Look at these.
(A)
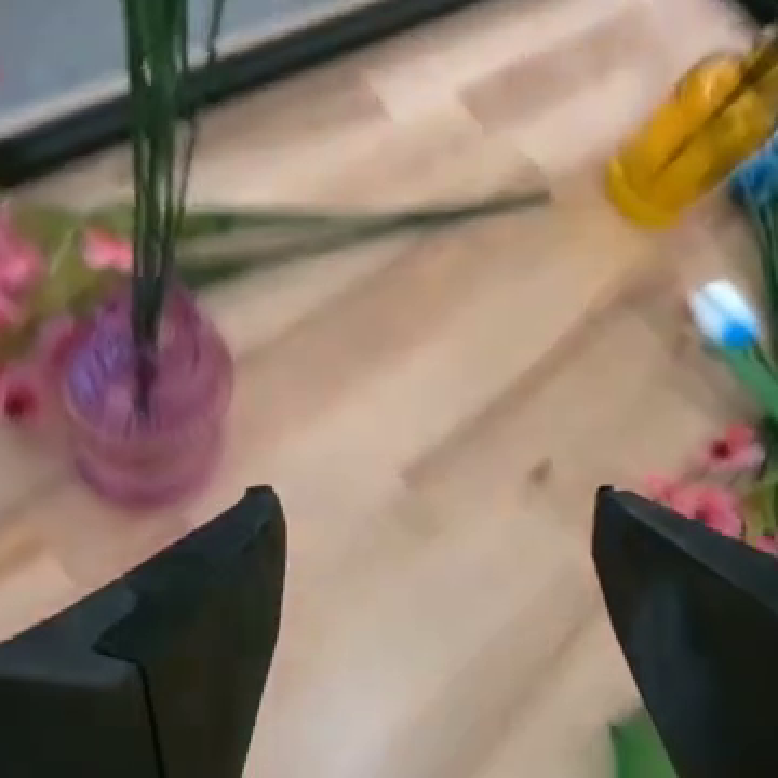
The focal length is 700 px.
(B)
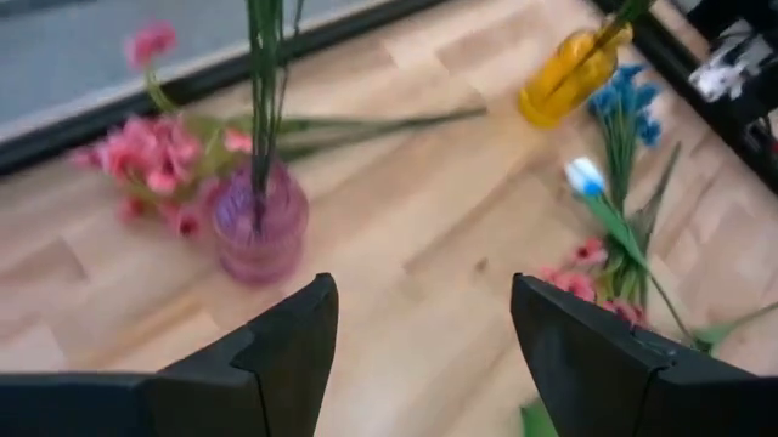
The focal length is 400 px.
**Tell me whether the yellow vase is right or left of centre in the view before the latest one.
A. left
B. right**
B

